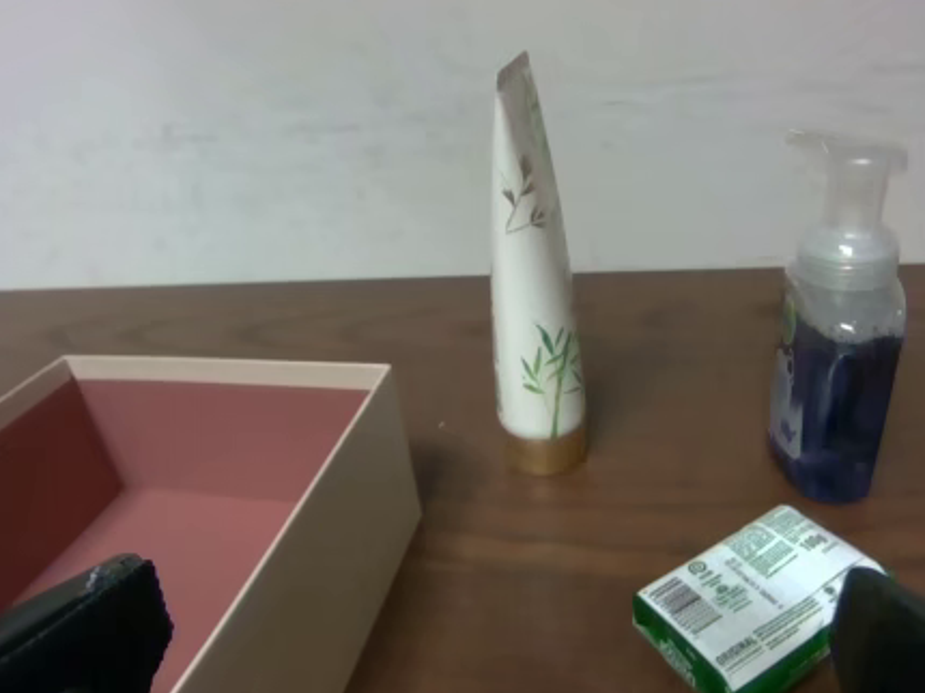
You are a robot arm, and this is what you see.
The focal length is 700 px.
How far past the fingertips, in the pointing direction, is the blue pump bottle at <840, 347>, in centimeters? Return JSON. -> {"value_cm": 20.7}
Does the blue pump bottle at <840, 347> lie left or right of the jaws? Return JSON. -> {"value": "right"}
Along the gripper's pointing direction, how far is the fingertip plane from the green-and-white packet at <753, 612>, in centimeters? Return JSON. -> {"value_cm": 12.7}
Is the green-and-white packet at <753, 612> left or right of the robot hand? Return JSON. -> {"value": "right"}
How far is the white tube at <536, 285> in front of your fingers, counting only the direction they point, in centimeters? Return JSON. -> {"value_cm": 24.7}
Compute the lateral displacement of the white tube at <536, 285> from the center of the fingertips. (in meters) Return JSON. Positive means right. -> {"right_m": 0.021}
